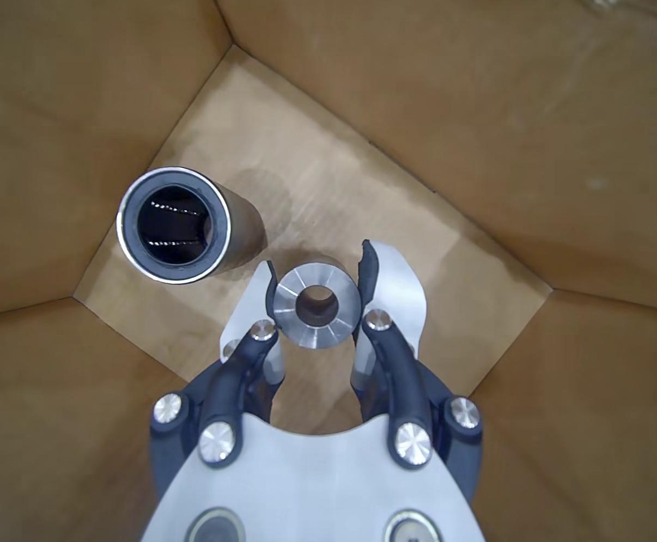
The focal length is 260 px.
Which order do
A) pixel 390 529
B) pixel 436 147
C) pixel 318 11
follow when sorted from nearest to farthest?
pixel 390 529
pixel 318 11
pixel 436 147

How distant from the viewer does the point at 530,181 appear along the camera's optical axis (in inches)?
4.18

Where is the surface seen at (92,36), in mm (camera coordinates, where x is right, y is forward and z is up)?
(-98, 91, 97)

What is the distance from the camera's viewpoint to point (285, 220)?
17.6 centimetres

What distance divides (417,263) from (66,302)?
248 mm

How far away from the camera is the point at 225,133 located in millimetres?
169

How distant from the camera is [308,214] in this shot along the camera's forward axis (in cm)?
17.6

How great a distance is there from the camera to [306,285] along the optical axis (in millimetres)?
108

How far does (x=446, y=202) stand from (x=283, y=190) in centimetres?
11.2

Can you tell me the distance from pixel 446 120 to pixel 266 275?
0.338ft

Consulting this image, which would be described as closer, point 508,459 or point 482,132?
point 482,132

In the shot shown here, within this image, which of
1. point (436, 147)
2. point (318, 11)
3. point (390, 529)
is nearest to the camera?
point (390, 529)

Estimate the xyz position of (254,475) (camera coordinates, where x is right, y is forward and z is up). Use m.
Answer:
(-0.016, 0.054, -0.044)

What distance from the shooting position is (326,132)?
0.557 ft

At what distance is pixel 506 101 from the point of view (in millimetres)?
80

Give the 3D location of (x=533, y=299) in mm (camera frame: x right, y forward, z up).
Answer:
(149, 183, -21)

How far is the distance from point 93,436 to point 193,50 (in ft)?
0.705

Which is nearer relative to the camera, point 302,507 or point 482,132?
point 302,507

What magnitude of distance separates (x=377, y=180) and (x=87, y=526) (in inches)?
8.73

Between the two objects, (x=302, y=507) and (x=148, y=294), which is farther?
(x=148, y=294)

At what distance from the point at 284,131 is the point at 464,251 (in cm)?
14.9

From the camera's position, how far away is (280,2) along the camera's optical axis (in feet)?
0.336

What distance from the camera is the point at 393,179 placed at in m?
0.173
